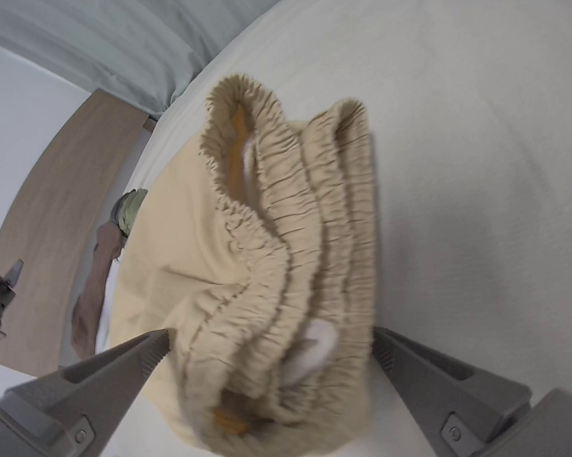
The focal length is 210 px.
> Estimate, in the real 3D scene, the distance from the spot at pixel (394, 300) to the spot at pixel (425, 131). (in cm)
approx. 8.0 cm
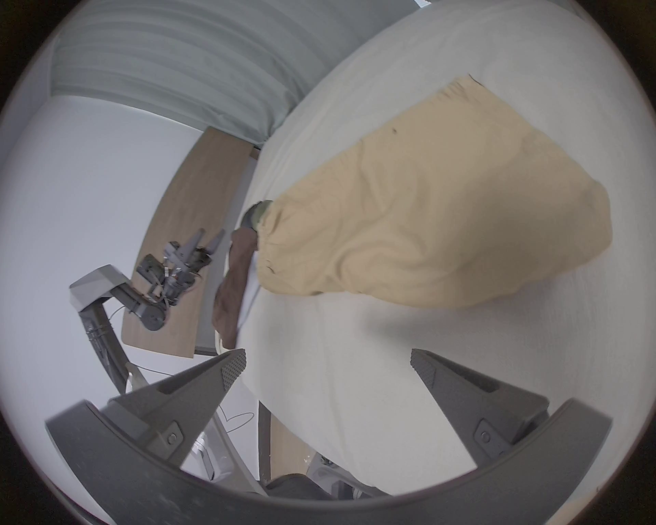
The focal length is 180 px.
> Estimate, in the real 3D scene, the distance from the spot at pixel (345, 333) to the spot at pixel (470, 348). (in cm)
approx. 14.2 cm
